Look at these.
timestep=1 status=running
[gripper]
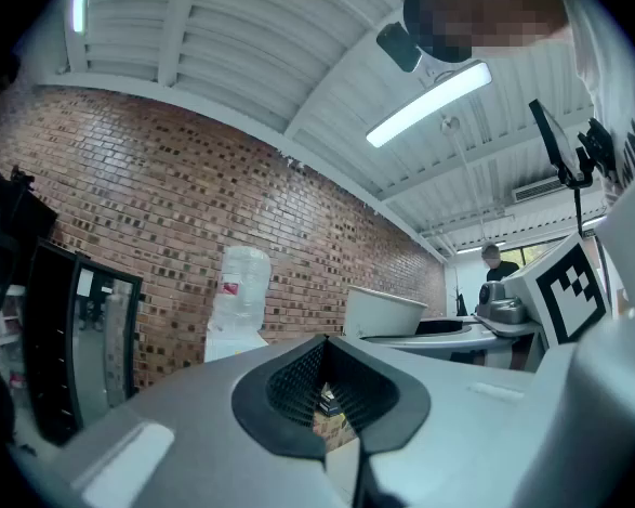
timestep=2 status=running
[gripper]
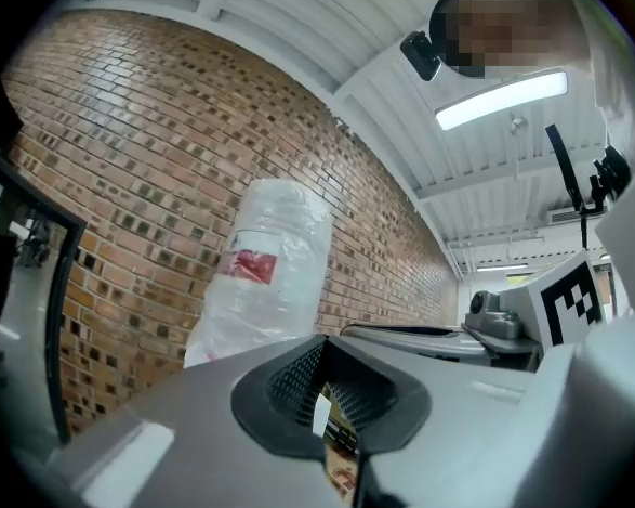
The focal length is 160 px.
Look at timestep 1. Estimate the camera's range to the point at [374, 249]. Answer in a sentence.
It's roughly 1.99 metres from the lens.

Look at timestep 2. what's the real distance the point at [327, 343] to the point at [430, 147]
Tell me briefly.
2.22 metres or so.

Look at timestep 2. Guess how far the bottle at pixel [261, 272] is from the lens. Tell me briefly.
Looks like 0.28 metres.

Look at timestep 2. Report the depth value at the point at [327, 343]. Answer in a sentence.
The depth is 0.10 metres.

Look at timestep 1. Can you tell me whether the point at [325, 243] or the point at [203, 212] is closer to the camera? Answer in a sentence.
I'd say the point at [203, 212].

